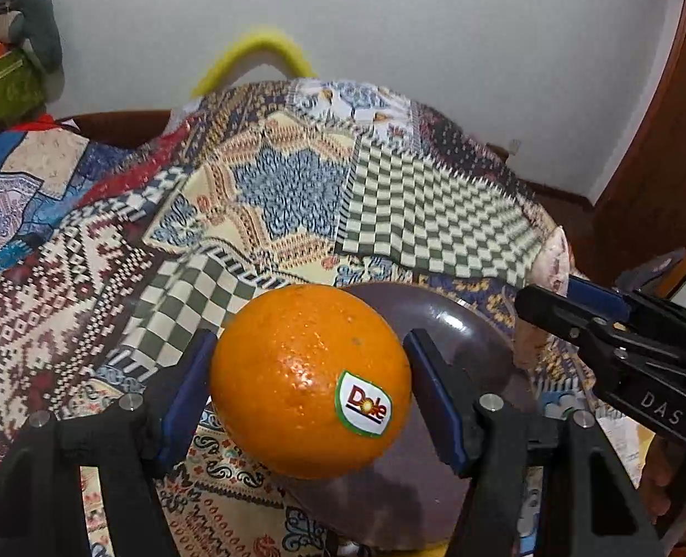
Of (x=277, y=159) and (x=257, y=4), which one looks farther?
(x=257, y=4)

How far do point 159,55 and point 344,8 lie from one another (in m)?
0.72

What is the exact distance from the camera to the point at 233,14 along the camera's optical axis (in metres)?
0.89

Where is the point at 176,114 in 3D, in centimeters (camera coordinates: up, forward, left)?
(32.3, 55.9, 32.8)

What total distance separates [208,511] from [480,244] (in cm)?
34.3

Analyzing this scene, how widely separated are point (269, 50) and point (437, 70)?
682mm

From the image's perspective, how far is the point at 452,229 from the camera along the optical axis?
36.0cm

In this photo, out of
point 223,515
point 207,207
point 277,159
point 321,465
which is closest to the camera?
point 321,465

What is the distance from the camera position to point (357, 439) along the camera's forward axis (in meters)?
0.09

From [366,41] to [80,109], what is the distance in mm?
1251

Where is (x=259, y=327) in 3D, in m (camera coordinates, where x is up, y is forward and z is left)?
(-0.014, 0.094, 0.023)

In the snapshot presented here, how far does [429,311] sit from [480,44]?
1365 millimetres

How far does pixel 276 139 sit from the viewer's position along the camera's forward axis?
0.36m

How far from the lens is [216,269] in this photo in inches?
9.18

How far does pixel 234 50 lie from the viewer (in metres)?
0.98

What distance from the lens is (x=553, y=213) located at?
5.556 ft

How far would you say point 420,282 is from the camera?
30.3cm

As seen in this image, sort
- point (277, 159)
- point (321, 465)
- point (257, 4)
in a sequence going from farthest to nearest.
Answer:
point (257, 4) → point (277, 159) → point (321, 465)

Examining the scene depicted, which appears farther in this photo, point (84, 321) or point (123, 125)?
point (123, 125)

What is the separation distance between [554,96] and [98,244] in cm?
184.7

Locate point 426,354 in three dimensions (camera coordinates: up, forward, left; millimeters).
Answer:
(-24, 102, -26)

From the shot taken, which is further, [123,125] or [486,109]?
[486,109]

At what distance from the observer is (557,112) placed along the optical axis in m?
1.34
